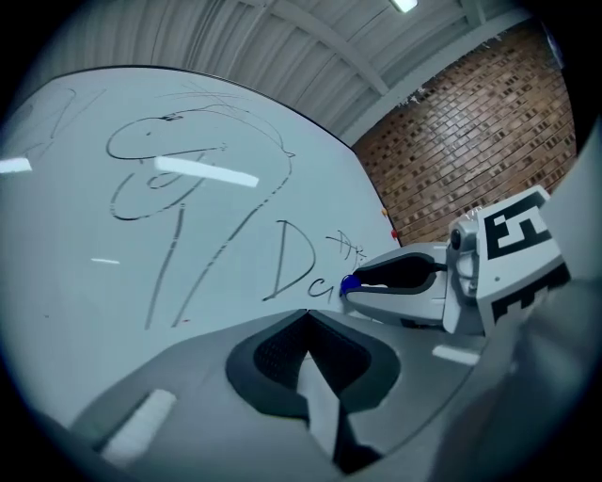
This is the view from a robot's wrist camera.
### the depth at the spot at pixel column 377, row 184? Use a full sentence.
The distance between the lens and the spot at pixel column 377, row 184 is 112.6 centimeters.

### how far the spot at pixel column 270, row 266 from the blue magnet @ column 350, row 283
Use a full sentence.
The blue magnet @ column 350, row 283 lies at a distance from the spot at pixel column 270, row 266 of about 9.7 centimeters.

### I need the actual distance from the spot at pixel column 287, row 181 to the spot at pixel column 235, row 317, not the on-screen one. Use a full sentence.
The actual distance between the spot at pixel column 287, row 181 and the spot at pixel column 235, row 317 is close to 17.9 centimeters.

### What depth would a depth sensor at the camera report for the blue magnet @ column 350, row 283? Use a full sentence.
From the look of it, the blue magnet @ column 350, row 283 is 16.2 centimeters from the camera.

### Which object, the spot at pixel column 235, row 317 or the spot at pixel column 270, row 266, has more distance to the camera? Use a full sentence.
Given the spot at pixel column 235, row 317 and the spot at pixel column 270, row 266, the farther one from the lens is the spot at pixel column 270, row 266.

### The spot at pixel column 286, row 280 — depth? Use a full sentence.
From the lens, the spot at pixel column 286, row 280 is about 13.5 centimeters away.

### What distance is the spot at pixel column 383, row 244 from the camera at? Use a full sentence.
Seen from the camera, the spot at pixel column 383, row 244 lies at a depth of 32.4 centimeters.

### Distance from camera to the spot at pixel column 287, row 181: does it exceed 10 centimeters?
Yes.

